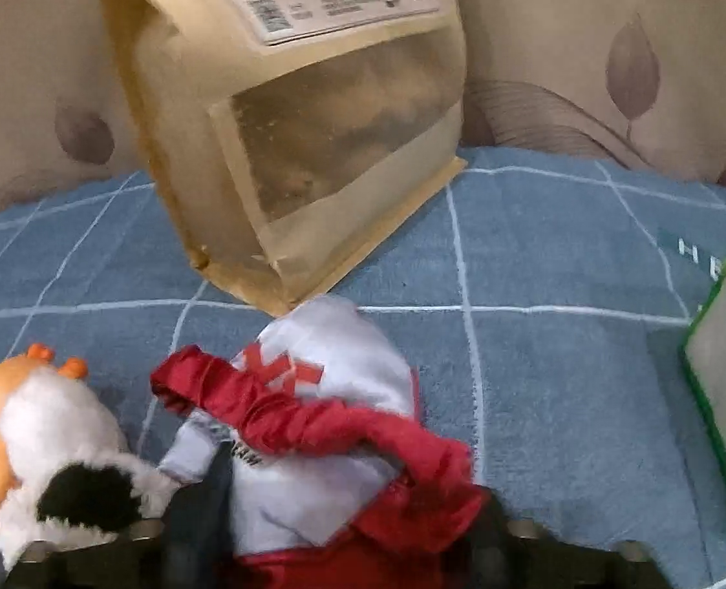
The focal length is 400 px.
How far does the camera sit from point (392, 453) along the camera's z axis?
88 mm

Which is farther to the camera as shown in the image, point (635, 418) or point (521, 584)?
point (635, 418)

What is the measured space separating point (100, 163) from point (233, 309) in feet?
0.854

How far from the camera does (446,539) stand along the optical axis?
0.249 feet

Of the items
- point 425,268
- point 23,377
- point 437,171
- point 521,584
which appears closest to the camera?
point 521,584

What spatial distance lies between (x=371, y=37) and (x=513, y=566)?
0.186 meters

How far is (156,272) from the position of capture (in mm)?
198

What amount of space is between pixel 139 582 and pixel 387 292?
0.145 m

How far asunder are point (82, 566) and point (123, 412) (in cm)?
9.7

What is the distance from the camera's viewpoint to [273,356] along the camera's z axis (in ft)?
0.366

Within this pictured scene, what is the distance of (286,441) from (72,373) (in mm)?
97

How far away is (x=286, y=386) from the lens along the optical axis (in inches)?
4.10

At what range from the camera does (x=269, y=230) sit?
13.9 centimetres

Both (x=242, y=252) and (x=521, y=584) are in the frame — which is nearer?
(x=521, y=584)

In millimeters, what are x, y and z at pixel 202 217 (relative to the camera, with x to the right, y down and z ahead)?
(-66, -34, 155)

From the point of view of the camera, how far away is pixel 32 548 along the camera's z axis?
0.050 m

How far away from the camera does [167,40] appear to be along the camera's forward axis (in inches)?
3.77

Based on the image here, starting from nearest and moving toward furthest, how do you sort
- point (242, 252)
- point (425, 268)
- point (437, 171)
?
1. point (242, 252)
2. point (425, 268)
3. point (437, 171)

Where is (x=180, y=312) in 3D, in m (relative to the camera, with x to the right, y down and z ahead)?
(-0.086, 0.007, 0.175)

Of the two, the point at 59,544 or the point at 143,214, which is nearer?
the point at 59,544

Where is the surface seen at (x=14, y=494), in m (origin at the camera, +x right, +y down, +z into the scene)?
(-0.090, 0.048, 0.063)

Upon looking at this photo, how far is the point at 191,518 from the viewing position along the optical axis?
0.231 feet
